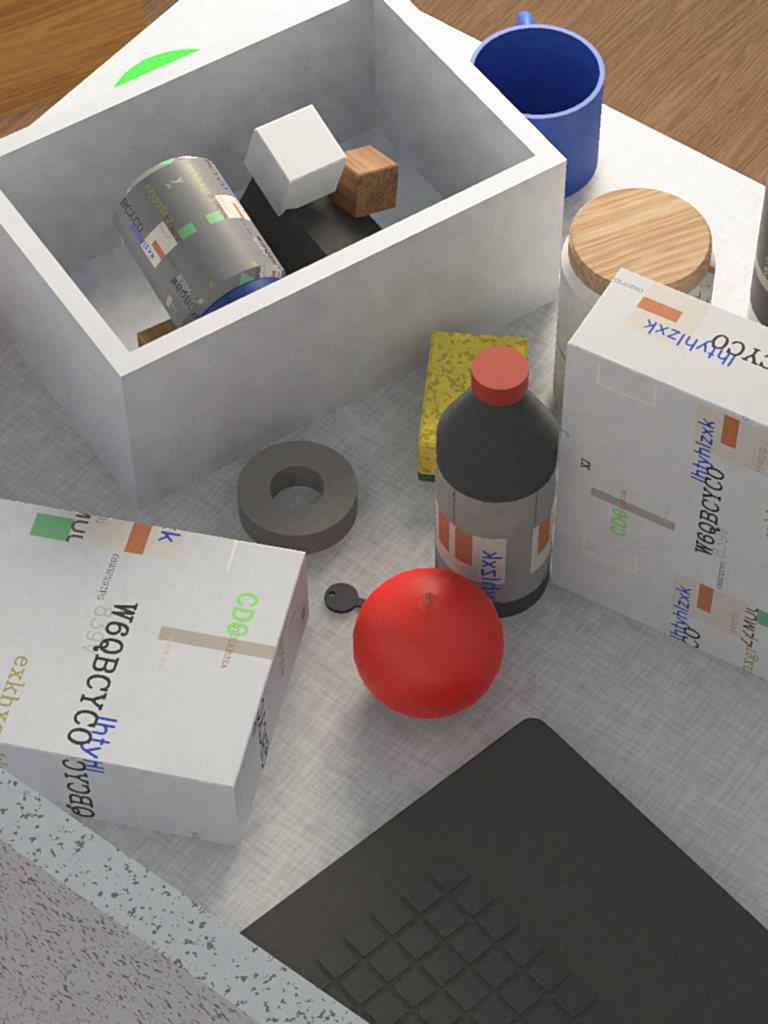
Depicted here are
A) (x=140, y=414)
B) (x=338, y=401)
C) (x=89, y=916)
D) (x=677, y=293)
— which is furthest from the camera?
(x=338, y=401)

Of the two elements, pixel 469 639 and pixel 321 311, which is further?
pixel 321 311

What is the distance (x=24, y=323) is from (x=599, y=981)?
0.531 m

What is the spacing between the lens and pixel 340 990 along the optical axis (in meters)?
1.330

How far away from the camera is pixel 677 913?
4.445 feet

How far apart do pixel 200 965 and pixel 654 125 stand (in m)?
2.235

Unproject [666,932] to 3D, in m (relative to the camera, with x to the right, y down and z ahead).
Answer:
(0.145, 0.216, 1.348)

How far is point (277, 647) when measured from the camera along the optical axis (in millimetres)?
1403

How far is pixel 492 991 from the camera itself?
1329mm

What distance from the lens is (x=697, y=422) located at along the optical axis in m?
1.326

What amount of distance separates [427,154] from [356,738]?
425 millimetres

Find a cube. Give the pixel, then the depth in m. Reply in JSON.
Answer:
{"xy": [295, 160], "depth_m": 1.547}

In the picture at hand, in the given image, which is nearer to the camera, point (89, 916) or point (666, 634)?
point (89, 916)

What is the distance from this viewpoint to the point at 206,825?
1384mm

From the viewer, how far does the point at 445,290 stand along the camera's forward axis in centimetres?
155.7

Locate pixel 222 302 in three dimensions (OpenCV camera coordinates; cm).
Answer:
(-9.2, -11.9, 148.9)

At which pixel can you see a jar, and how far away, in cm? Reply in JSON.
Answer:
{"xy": [192, 239], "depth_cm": 149.8}

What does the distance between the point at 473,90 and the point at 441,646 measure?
373mm

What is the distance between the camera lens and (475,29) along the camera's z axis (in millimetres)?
3045
